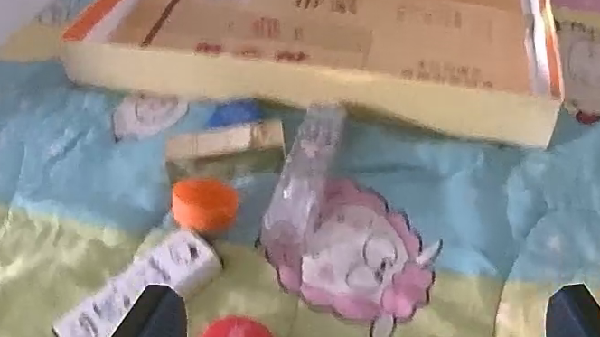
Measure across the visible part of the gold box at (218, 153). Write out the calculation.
Actual size ≈ 6.0 cm
Opposite edges: (166, 163), (284, 142)
Size in pixels = √((284 − 166)² + (163 − 142)²) = 120 px
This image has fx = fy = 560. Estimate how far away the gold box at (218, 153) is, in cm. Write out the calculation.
Depth = focal length × actual size ÷ size in pixels = 560 × 6.0 ÷ 120 = 28.0 cm
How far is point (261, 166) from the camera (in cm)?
27.3
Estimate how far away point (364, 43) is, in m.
0.356
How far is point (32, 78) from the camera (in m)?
0.329
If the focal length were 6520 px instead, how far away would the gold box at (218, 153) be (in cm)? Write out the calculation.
Depth = focal length × actual size ÷ size in pixels = 6520 × 6.0 ÷ 120 = 326.0 cm
